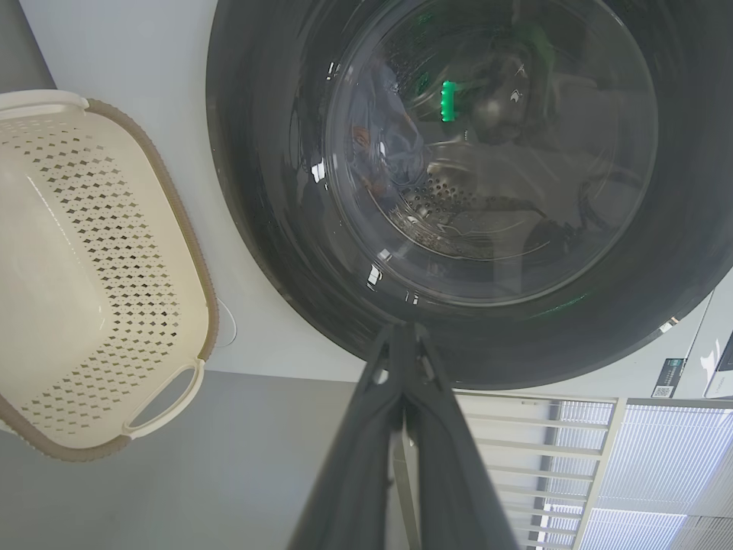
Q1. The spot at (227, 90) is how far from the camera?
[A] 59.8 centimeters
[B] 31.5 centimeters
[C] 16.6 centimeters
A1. [B]

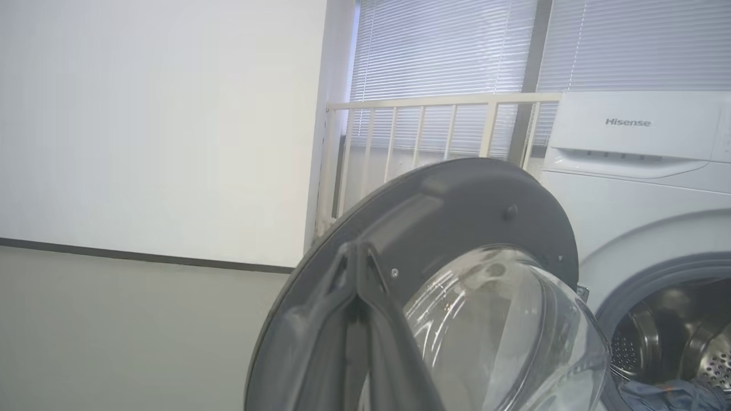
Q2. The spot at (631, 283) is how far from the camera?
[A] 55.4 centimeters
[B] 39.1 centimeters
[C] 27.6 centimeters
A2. [B]

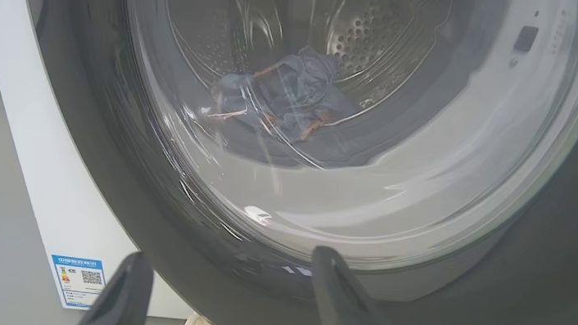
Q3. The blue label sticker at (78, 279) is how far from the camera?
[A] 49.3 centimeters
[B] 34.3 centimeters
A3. [A]

